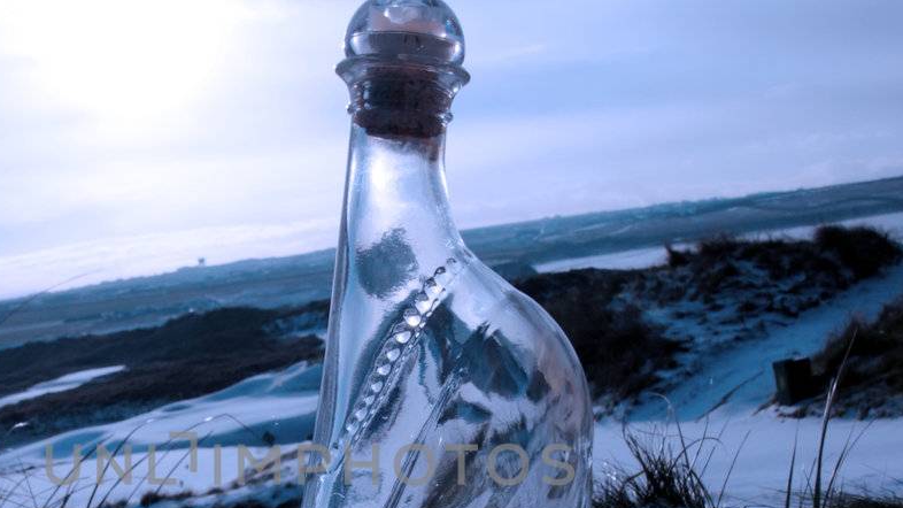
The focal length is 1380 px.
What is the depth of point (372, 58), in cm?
33.8
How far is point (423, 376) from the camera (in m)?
0.344
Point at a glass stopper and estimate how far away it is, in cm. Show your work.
Position in the image: (406, 31)
Edge pixels: (350, 23), (463, 38)
Size in pixels = sqrt((463 - 350)^2 + (38 - 23)^2) = 114 px
Physical size ≈ 2.8 cm
Distance from the camera = focal length * physical size / size in pixels = 1380 * 2.8 / 114 = 33.9 cm
